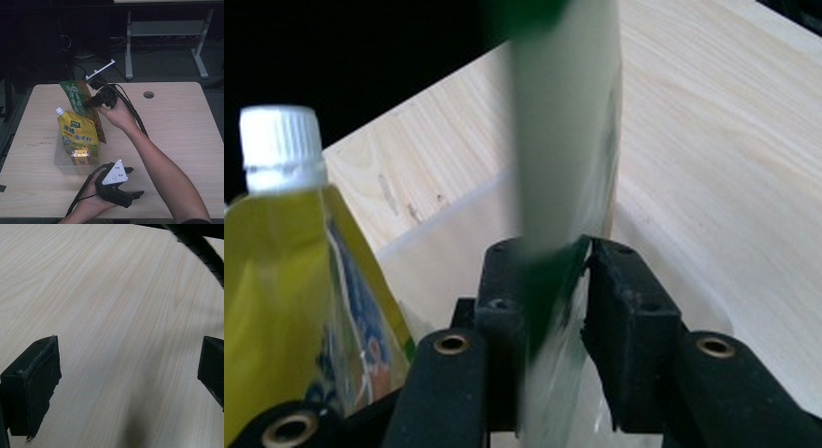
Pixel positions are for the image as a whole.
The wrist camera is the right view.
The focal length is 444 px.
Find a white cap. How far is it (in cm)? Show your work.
Position in the image: (281, 147)
Edges: (276, 103), (285, 189)
Size in pixels = √((285 − 276)² + (189 − 103)²) = 86 px
Physical size ≈ 2.2 cm
Depth = focal length × physical size ÷ size in pixels = 444 × 2.2 ÷ 86 = 11.4 cm
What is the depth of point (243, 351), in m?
0.091
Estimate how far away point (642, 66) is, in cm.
36.7
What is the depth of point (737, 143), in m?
0.313
